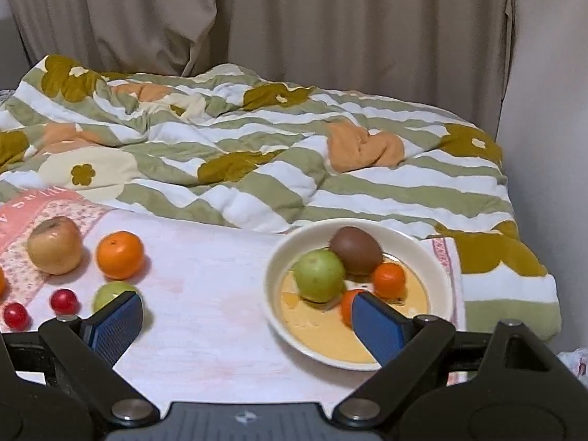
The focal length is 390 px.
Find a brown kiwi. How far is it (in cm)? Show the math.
Location: (356, 250)
Edge pixels: (340, 227), (372, 272)
Size in pixels = √((372 − 340)² + (272 − 227)²) = 55 px
Actual size ≈ 6.1 cm
Distance from the camera = focal length × actual size ÷ size in pixels = 390 × 6.1 ÷ 55 = 43.3 cm
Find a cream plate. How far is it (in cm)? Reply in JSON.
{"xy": [437, 265], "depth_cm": 38.1}
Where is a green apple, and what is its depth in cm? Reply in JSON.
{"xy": [318, 273], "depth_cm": 36.8}
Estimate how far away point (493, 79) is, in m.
1.123
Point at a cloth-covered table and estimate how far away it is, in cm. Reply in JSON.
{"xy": [208, 301], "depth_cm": 40.3}
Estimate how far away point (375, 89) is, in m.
1.416
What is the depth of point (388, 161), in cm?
93.7
